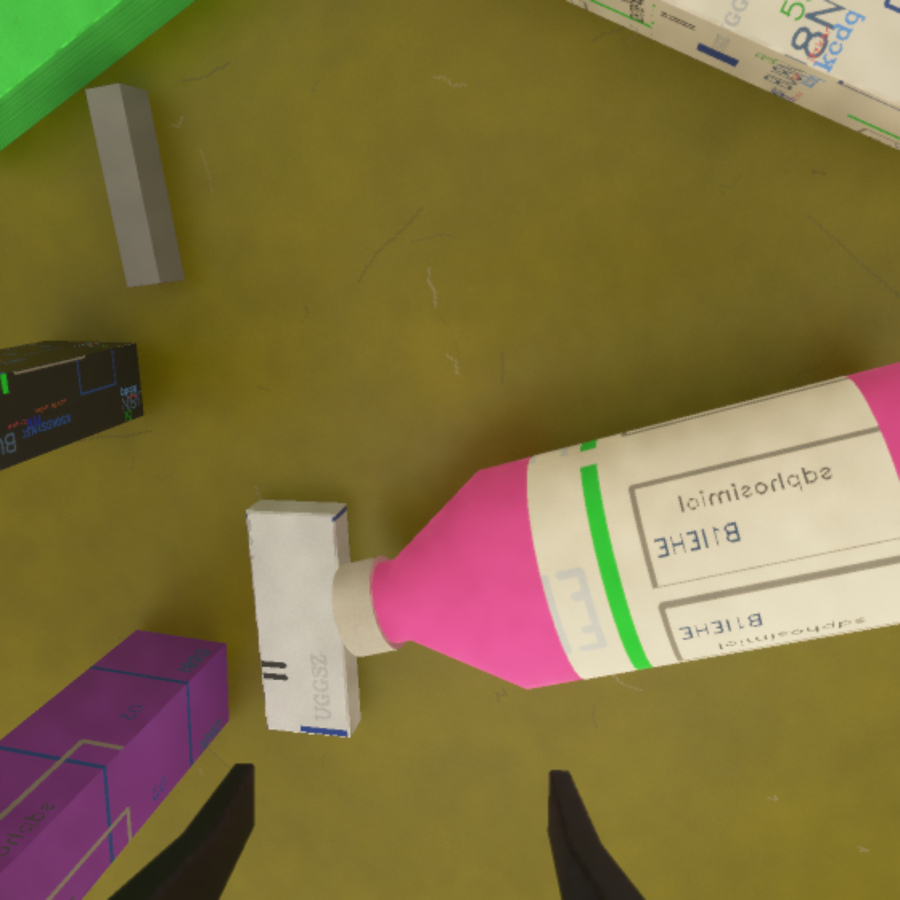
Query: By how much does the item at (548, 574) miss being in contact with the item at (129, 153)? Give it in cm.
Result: 11
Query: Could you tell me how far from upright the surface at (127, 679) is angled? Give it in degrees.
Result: 0
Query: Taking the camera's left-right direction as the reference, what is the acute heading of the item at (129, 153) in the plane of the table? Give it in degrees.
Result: 83
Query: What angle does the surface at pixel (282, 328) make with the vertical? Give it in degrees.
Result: 90
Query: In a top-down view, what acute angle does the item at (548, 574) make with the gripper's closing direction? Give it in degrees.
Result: 19
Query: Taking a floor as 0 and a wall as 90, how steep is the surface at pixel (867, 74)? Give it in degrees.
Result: 0
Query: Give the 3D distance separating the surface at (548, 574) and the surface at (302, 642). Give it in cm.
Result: 12
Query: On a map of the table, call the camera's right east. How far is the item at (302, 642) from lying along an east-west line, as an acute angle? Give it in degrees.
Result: 88
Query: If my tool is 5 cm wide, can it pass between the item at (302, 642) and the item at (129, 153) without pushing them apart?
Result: Yes.
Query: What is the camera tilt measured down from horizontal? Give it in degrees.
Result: 71
